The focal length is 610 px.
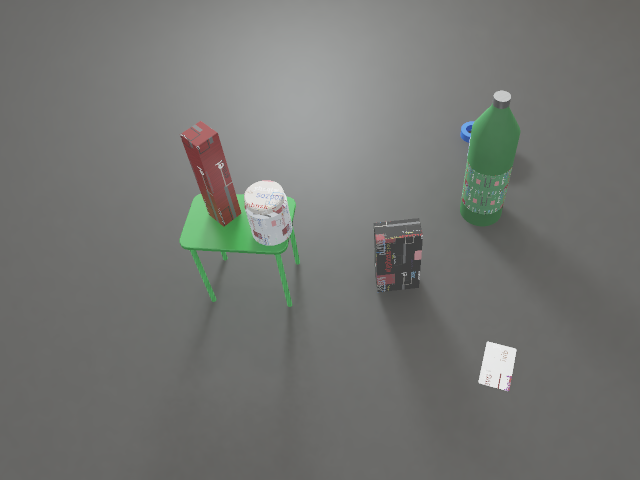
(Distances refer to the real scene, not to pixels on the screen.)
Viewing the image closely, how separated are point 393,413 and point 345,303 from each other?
0.784 ft

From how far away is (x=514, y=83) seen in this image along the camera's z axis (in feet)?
5.058

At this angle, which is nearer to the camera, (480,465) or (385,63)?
(480,465)

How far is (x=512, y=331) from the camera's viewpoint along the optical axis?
1119 millimetres

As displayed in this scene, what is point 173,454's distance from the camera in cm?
103.8

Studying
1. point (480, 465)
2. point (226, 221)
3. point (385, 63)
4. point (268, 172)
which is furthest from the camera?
point (385, 63)

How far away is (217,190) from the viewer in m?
1.015

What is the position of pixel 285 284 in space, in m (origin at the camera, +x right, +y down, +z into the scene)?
(-0.064, 0.083, 1.132)

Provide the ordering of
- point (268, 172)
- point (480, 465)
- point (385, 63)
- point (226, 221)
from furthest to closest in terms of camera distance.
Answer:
point (385, 63), point (268, 172), point (226, 221), point (480, 465)

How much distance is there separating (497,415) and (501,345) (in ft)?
0.440

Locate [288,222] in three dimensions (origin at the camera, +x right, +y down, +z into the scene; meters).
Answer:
(-0.053, -0.030, 1.026)

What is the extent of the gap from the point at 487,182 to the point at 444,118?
0.369 metres

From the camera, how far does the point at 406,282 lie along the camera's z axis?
117.6 cm

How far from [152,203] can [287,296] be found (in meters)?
0.439

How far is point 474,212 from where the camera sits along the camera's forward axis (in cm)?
124.7

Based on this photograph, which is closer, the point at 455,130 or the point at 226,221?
the point at 226,221

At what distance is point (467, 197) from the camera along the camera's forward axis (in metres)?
1.234

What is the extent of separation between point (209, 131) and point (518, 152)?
77.6cm

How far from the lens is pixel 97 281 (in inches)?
50.16

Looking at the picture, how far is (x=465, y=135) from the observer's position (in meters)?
1.417

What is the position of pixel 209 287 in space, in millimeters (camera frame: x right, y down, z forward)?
(-214, 92, 1178)

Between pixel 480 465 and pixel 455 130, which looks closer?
pixel 480 465

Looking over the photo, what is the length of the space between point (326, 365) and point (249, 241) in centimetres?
27.0
